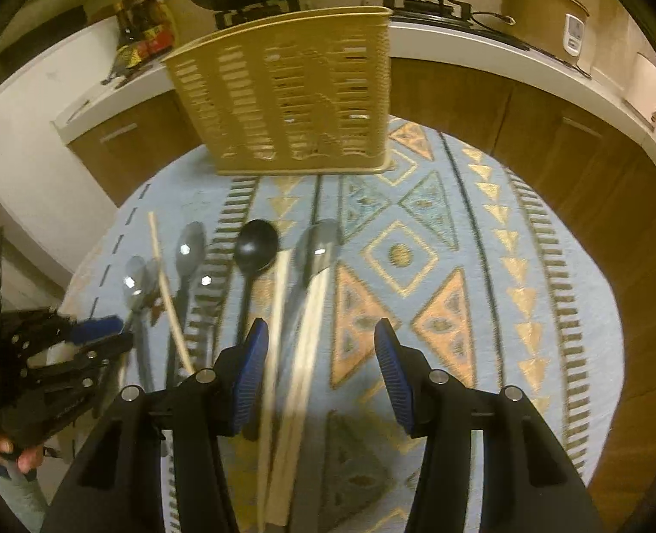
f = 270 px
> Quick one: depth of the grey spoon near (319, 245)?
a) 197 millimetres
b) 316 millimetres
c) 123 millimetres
a
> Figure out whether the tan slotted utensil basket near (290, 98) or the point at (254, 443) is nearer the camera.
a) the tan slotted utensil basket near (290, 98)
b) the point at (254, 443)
b
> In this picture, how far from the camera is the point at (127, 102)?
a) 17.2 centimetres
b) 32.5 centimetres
b
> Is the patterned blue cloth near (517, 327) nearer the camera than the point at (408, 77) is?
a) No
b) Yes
b
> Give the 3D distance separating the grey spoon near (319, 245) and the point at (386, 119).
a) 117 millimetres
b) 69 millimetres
a
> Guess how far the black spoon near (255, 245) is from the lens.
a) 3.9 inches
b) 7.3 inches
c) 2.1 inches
b
